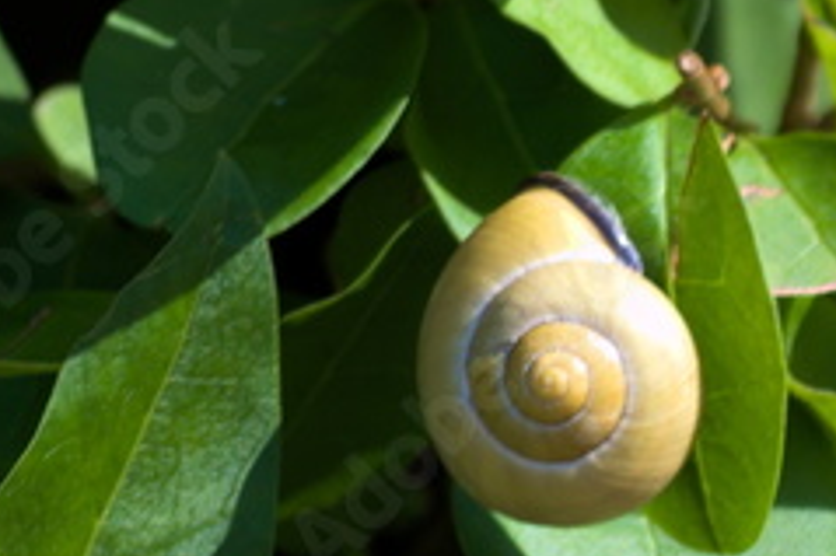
Estimate the distance from the camera to the surface at (x=365, y=54). About 0.237 m.
what is distance between the surface at (x=715, y=547) and the snail shell at (x=557, y=365) About 0.016 m.
Distance of the snail shell at (x=557, y=365) from the lens? About 0.215 m.
